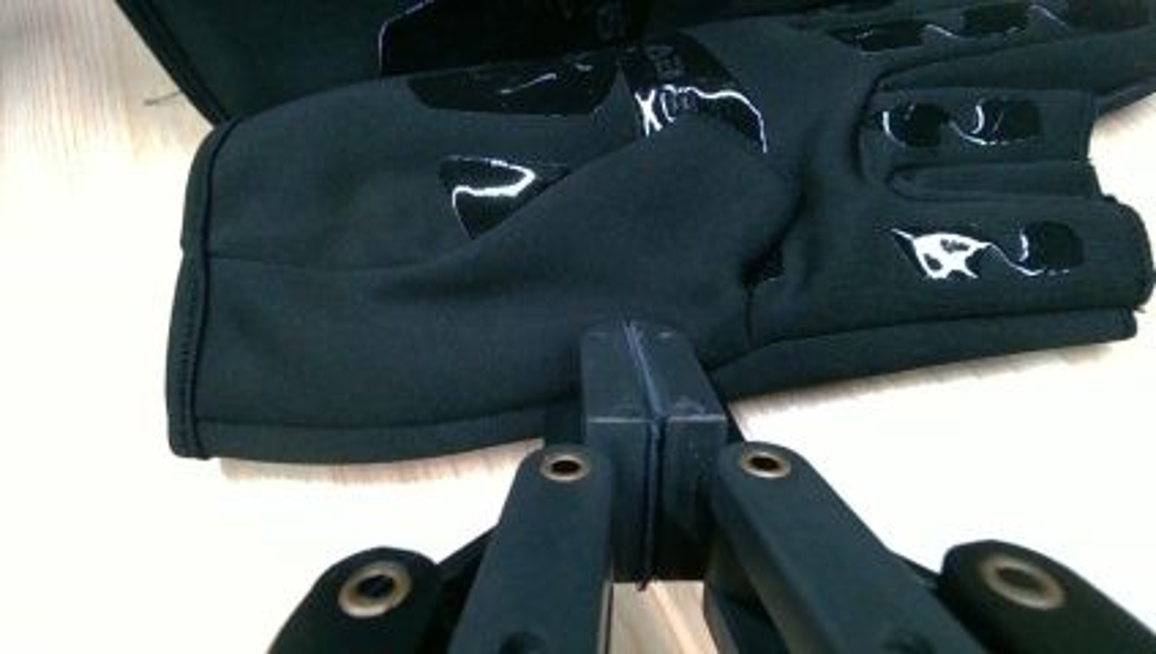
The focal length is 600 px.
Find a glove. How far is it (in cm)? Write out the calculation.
Location: (805, 192)
Opposite edges: (176, 307), (1085, 153)
Apparent size = sqrt((1085 - 176)^2 + (307 - 153)^2) = 922 px
Physical size: about 23.2 cm
Depth = focal length * physical size / apparent size = 600 * 23.2 / 922 = 15.1 cm
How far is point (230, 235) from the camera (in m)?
0.138
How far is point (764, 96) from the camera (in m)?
0.167
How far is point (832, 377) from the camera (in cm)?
13.4
